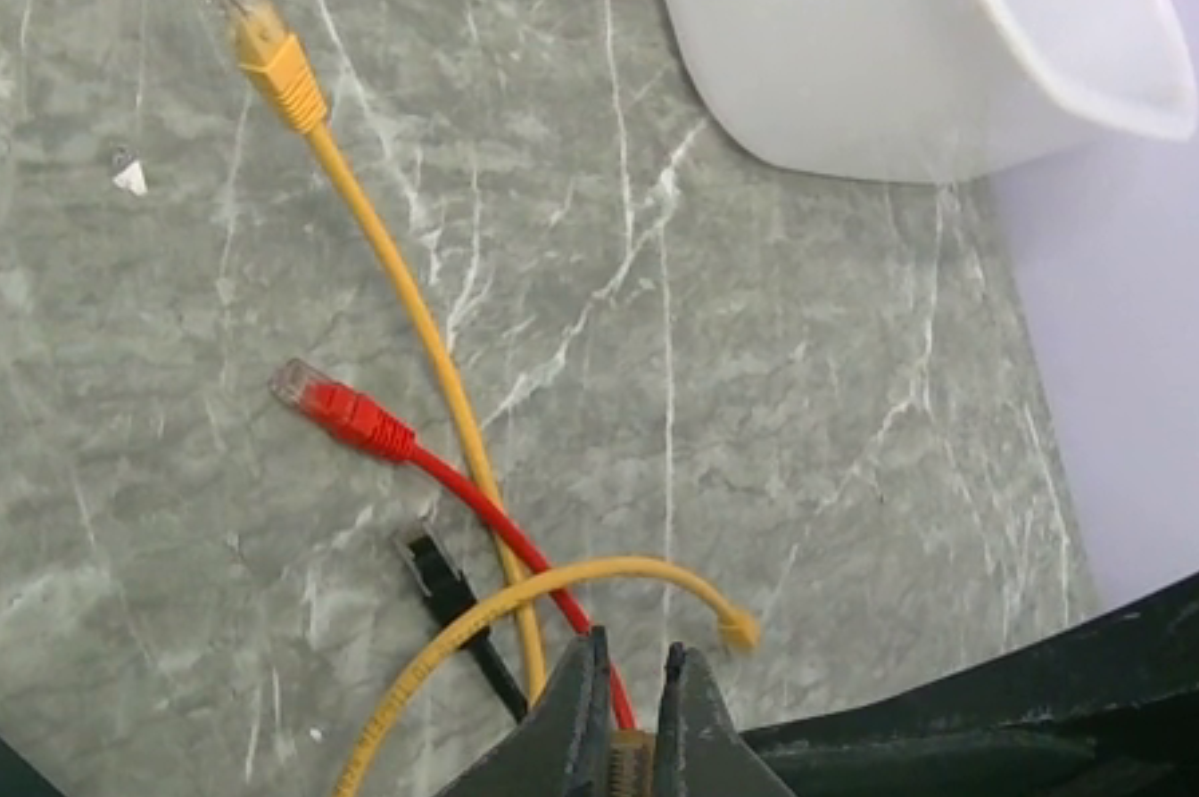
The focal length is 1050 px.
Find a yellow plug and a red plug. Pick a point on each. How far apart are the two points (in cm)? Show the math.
Yellow plug: pixel (271, 52), depth ≈ 31.2 cm
Red plug: pixel (354, 415), depth ≈ 30.5 cm
Offset across the image ≈ 11.4 cm
Depth offset = 31.2 − 30.5 = 0.7 cm
Straight-line distance = √(offset across the image² + depth offset²) = √(11.4² + 0.7²) = 11.4 cm
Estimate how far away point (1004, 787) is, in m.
0.167
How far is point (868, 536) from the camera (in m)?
0.526
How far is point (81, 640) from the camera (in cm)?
25.1
